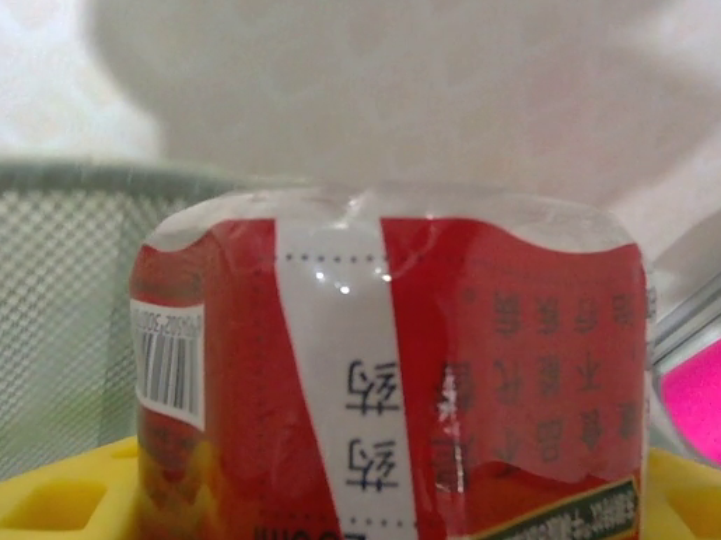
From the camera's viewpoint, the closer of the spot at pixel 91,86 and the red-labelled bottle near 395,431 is the red-labelled bottle near 395,431.
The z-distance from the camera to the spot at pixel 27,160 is 12.2 centimeters.
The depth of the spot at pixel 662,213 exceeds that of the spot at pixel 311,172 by 11.6 centimeters.
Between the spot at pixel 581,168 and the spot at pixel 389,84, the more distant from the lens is the spot at pixel 581,168.
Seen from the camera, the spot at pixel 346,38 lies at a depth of 30.3 centimeters.
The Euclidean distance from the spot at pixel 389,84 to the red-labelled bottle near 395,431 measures 30.5 centimeters.
